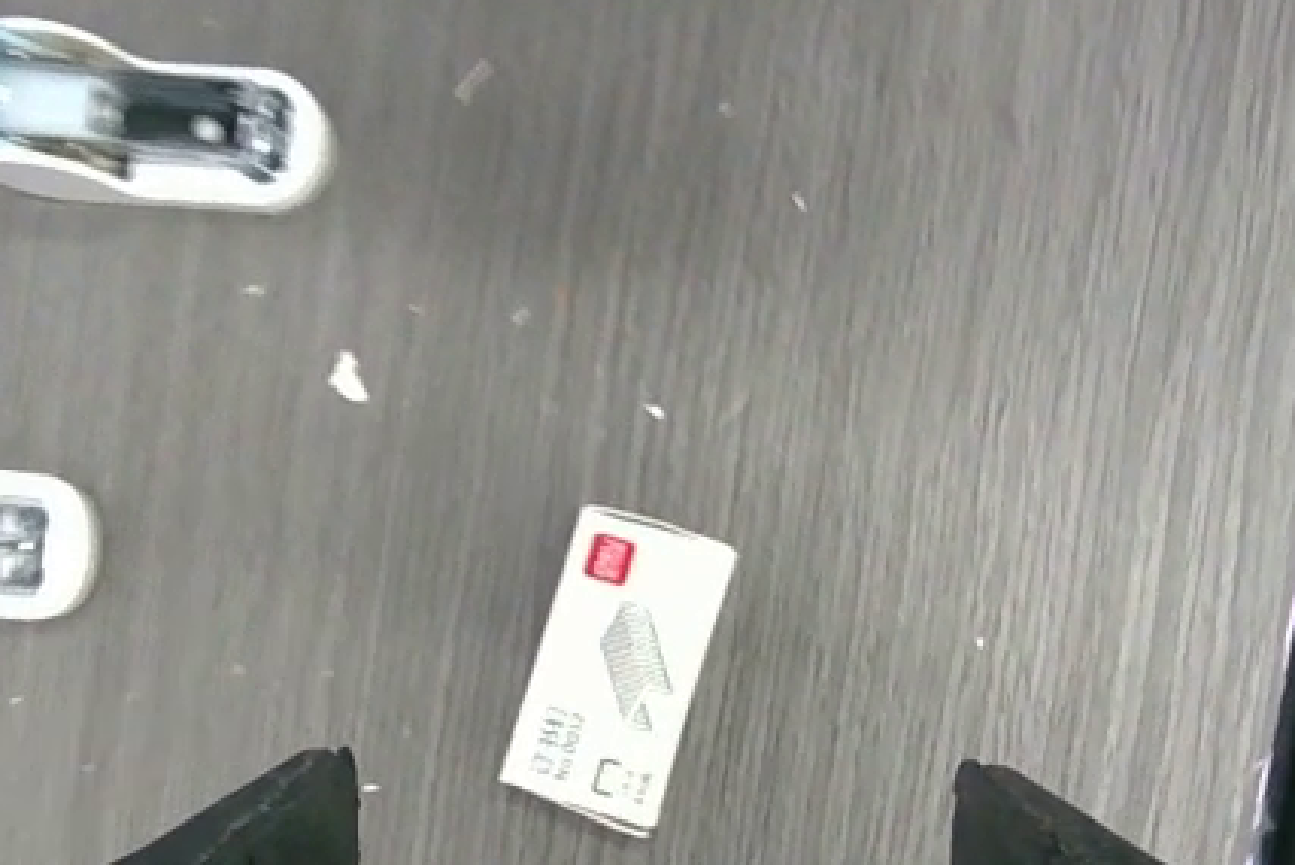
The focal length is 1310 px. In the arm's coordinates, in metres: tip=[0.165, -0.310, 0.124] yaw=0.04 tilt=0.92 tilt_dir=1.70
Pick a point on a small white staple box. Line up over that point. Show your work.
Small white staple box: pixel (641, 587)
Going straight down, the gripper lands at: (724, 735)
Gap right in the picture ~ -0.014 m
Gap up in the picture ~ 0.028 m
Picture right, in the arm's axes = (cos(yaw), sin(yaw)) = (cos(0.04), sin(0.04)) = (0.999, 0.040)
Picture up, in the arm's axes = (-sin(yaw), cos(yaw)) = (-0.040, 0.999)
Move = gap right * picture right + gap up * picture up = -0.014 * (0.999, 0.040) + 0.028 * (-0.040, 0.999) = (-0.015, 0.027) m
Target = tip + move = (0.165, -0.310) + (-0.015, 0.027) = (0.150, -0.283) m
Length of the move = sqrt((-0.015)**2 + 0.027**2) = 0.031 m
Lined up before moving (within 0.02 m)? 0.031 >= 0.02, so no
